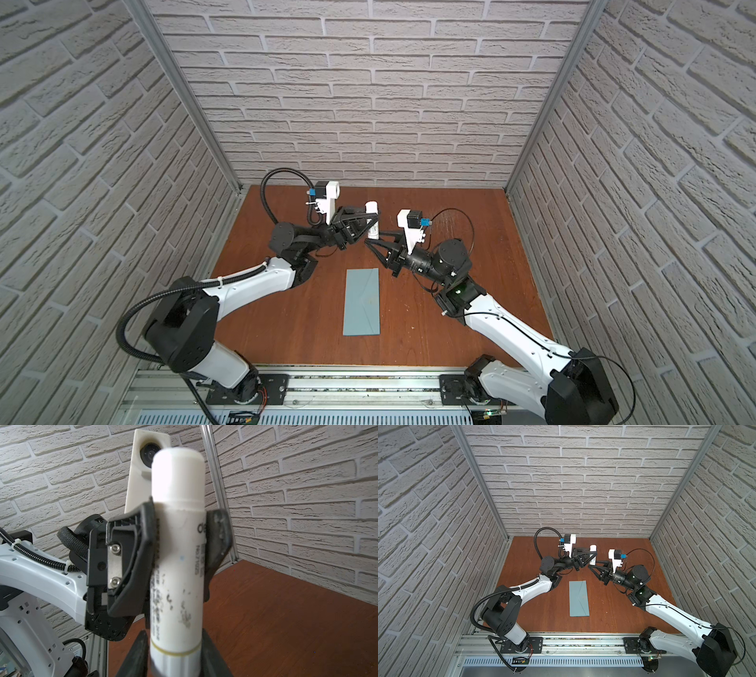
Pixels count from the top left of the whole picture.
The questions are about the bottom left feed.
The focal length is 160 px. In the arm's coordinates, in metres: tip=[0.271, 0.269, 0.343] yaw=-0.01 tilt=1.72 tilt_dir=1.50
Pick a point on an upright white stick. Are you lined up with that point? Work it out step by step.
Upright white stick: pixel (178, 554)
Spot straight below the gripper: (169, 638)
Gap right in the image ~ 0.022 m
Gap up in the image ~ -0.017 m (measured in the arm's xy plane; from this camera angle, the point appears above the landing spot)
Image right, in the arm's axes = (cos(yaw), sin(yaw)) = (cos(-0.01), sin(-0.01)) = (1.000, -0.010)
Image up, in the arm's axes = (-sin(yaw), cos(yaw)) = (0.010, 1.000)
Move = gap right * image right + gap up * image up = 0.022 * (1.000, -0.010) + (-0.017) * (0.010, 1.000) = (0.022, -0.017) m
Target = tip + move = (0.271, 0.269) + (0.022, -0.017) = (0.293, 0.252) m
Distance to move = sqrt(0.022**2 + (-0.017)**2) = 0.028 m
Lined up (within 0.02 m)? 0.028 >= 0.02, so no
